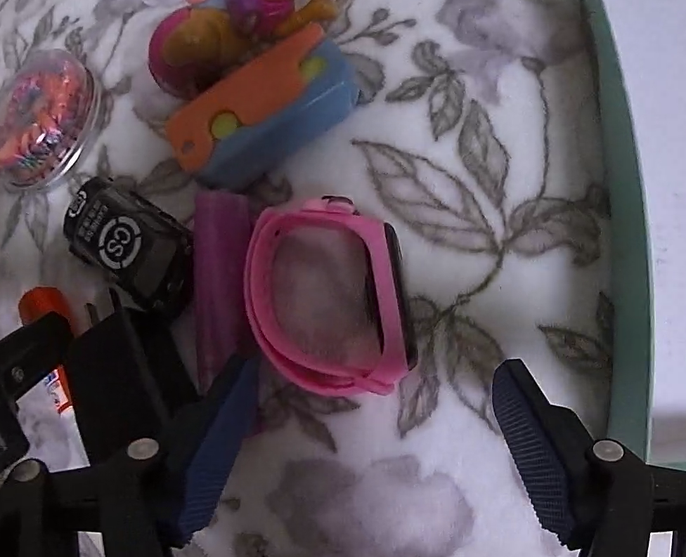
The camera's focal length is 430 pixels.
the purple bar at x=220, y=274 z-depth = 13cm
the teal-walled box lid at x=617, y=176 z distance from camera = 12cm
the orange-and-blue toy at x=259, y=113 range from camera = 14cm
the pink watch at x=329, y=303 depth value = 14cm
the spot at pixel x=608, y=135 depth (from camera) = 13cm
straight-line distance the spot at pixel x=659, y=145 to the purple bar at x=220, y=274 = 17cm
the spot at pixel x=368, y=112 depth estimate = 15cm
